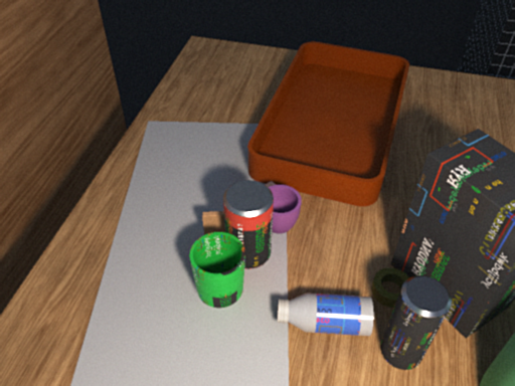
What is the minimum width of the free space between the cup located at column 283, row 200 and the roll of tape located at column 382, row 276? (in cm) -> approx. 13.9 centimetres
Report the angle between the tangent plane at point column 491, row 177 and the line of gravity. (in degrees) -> approx. 90 deg
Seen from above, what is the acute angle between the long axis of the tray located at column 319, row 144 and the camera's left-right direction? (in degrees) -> approx. 71 deg
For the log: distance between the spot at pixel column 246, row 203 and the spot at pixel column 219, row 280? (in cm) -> approx. 10.4 centimetres
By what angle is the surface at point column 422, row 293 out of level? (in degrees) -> approx. 0 deg
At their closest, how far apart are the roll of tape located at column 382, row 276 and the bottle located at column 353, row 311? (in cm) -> approx. 2.5 centimetres
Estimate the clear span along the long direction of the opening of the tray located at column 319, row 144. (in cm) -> approx. 37.5 centimetres
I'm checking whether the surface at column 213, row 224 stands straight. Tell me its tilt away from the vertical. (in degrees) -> approx. 0 deg
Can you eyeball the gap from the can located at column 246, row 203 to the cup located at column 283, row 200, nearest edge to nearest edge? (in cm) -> approx. 0.9 centimetres
